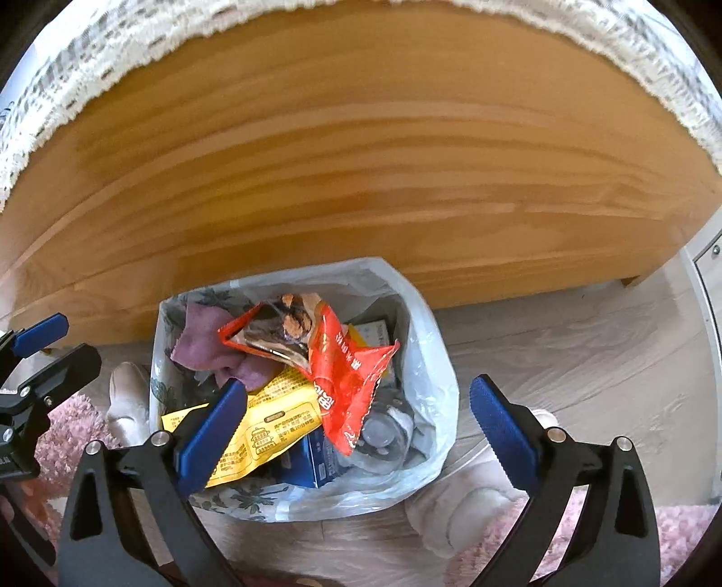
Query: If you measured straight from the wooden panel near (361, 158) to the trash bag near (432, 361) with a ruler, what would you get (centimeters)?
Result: About 13.9 cm, straight-line.
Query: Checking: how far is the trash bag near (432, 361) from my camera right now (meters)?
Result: Somewhere near 0.187 m.
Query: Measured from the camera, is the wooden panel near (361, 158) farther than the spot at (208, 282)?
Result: No.
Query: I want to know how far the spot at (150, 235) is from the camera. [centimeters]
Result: Estimated at 15.9 cm.
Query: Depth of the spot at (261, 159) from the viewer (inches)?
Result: Maybe 5.0 in.
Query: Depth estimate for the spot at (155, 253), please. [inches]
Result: I'd say 7.0 in.
